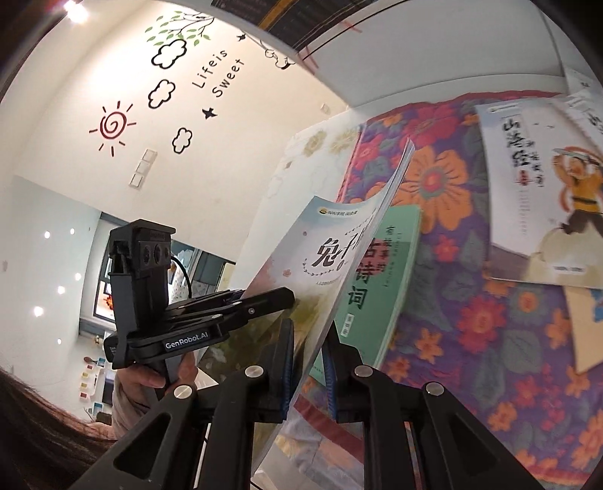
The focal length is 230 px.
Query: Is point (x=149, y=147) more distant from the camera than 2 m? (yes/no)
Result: No.
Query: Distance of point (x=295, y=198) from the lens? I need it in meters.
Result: 0.509
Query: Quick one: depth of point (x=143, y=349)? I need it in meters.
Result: 0.138
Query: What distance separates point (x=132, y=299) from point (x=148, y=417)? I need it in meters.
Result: 0.124
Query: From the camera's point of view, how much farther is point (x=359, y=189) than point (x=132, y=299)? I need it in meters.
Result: 0.193
